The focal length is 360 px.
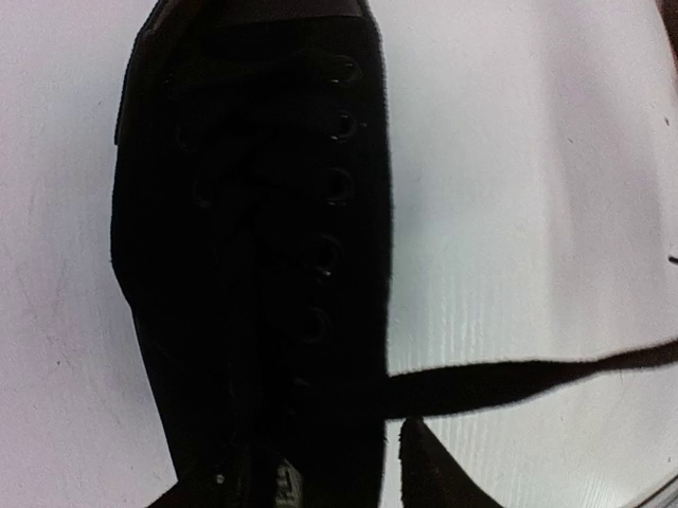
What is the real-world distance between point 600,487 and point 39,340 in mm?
334

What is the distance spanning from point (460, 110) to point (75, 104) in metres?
0.163

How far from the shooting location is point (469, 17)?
138mm

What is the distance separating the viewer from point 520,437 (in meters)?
0.146

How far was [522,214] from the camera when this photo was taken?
14.2cm

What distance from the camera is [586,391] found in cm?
15.1

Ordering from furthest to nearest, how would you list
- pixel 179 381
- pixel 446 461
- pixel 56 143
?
pixel 56 143 > pixel 179 381 > pixel 446 461

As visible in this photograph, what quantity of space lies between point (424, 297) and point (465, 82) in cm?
9.4

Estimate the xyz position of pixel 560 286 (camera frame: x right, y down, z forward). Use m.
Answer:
(0.109, 0.018, 0.146)

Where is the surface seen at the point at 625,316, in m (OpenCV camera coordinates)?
(0.166, 0.039, 0.153)

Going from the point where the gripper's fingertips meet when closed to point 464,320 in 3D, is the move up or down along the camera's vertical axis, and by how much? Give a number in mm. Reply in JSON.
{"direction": "up", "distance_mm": 22}

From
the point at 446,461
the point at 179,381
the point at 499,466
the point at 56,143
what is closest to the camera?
the point at 446,461

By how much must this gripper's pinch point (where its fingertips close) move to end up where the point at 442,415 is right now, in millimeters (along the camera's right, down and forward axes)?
(48, 21, 46)

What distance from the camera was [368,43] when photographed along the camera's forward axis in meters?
0.085

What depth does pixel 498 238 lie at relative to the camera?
0.461 feet

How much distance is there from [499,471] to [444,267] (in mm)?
114

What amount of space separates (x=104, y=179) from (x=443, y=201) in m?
0.134

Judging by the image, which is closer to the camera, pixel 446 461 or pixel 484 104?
pixel 446 461

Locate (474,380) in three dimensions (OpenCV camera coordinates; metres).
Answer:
(0.063, 0.058, 0.141)

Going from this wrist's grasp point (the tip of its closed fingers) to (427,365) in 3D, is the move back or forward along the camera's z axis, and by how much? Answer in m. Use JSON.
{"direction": "forward", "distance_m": 0.044}

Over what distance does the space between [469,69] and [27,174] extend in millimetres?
199

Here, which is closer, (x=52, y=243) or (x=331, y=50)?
(x=331, y=50)

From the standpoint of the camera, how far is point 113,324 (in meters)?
0.122

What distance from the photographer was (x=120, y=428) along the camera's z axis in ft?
0.402

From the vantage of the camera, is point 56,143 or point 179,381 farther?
point 56,143

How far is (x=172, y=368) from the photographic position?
0.289 ft

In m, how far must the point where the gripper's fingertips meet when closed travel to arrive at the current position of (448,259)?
0.079
